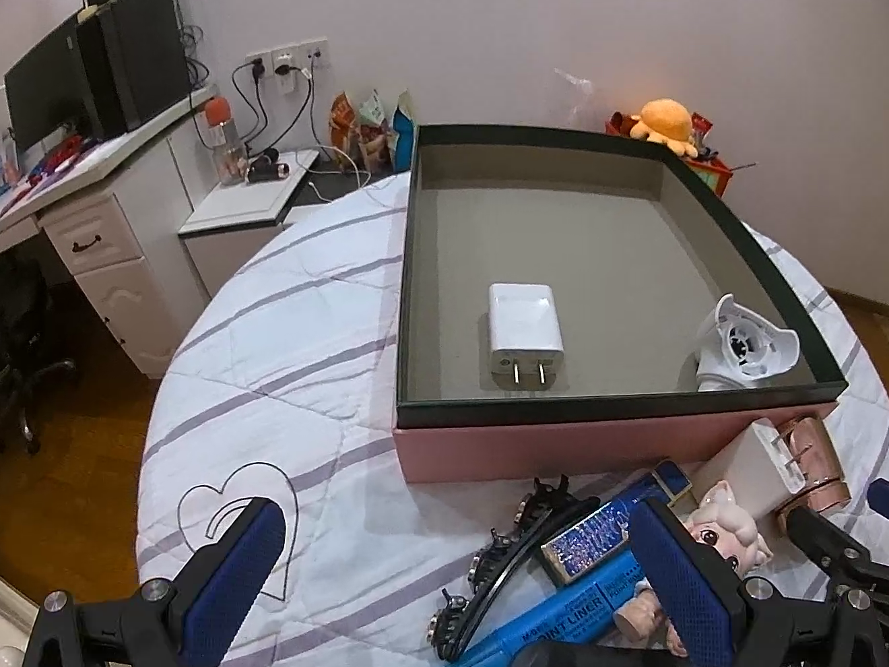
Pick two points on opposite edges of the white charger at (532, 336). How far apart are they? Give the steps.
Actual size ≈ 3.8 cm
Edges: (487, 336), (561, 336)
Apparent size = 561 - 487 = 74 px
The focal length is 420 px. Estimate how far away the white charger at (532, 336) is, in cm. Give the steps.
Distance = focal length * actual size / apparent size = 420 * 3.8 / 74 = 21.6 cm
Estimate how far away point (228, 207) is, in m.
0.883
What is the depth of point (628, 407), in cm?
14.7
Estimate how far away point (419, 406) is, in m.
0.142
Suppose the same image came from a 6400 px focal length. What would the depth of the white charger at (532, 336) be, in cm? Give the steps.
Distance = focal length * actual size / apparent size = 6400 * 3.8 / 74 = 328.6 cm
